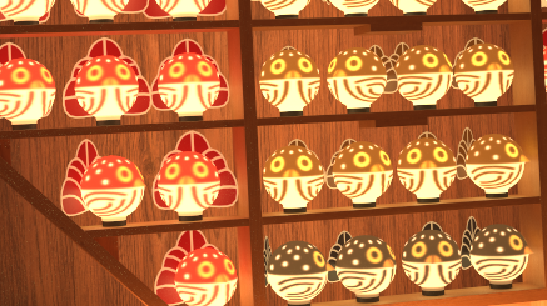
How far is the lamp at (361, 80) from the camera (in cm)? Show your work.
Edges: (357, 47), (357, 112)
Actual size ≈ 15.1 cm
Apparent size = 112 − 47 = 65 px
Focal length ≈ 1110 px
Depth = focal length × actual size / apparent size = 1110 × 15.1 / 65 = 257.9 cm
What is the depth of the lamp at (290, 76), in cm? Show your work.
Edges: (267, 59), (311, 101)
Actual size ≈ 13.9 cm
Apparent size = √((311 − 267)² + (101 − 59)²) = 61 px
Depth = focal length × actual size / apparent size = 1110 × 13.9 / 61 = 252.9 cm
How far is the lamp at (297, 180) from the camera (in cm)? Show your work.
Edges: (273, 152), (314, 198)
Actual size ≈ 14.1 cm
Apparent size = √((314 − 273)² + (198 − 152)²) = 62 px
Depth = focal length × actual size / apparent size = 1110 × 14.1 / 62 = 252.4 cm
